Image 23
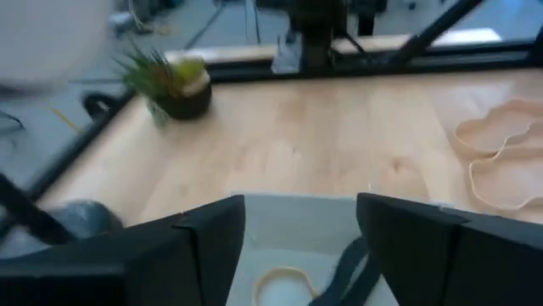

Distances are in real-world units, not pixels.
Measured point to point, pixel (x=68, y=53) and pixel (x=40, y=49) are 17 mm apart.
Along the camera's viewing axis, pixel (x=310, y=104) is 453 mm out.
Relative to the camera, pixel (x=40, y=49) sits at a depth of 157 mm.
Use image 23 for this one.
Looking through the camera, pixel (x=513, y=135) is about 336 mm away.
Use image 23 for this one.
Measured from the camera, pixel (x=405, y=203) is 85 mm away.
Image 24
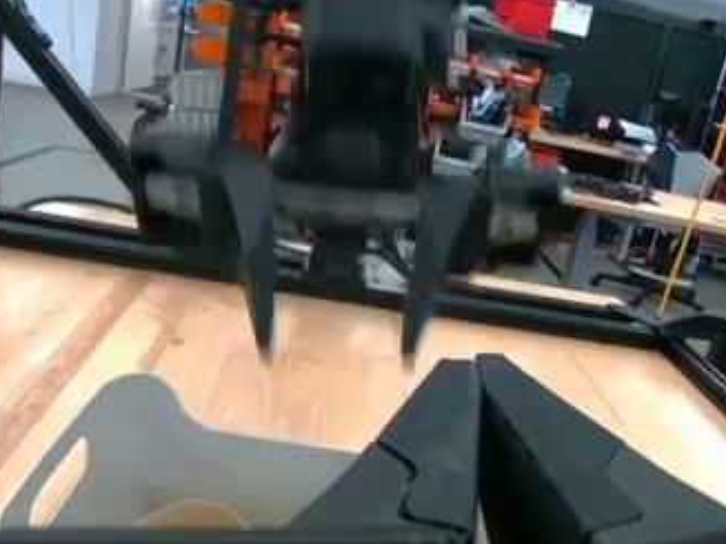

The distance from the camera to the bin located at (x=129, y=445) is 346 mm.
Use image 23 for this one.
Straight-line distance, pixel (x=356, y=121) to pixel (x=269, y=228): 229 mm.
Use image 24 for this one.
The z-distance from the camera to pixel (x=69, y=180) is 3230 mm.
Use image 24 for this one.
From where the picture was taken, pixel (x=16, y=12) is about 642 mm away.
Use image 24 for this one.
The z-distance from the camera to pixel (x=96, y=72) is 4791 mm.
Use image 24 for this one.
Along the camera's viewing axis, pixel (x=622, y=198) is 2432 mm out.
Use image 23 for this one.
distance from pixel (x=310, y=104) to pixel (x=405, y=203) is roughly 382 mm
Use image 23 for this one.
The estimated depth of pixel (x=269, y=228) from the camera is 249 mm.
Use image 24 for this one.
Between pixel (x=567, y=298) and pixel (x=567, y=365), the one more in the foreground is pixel (x=567, y=365).
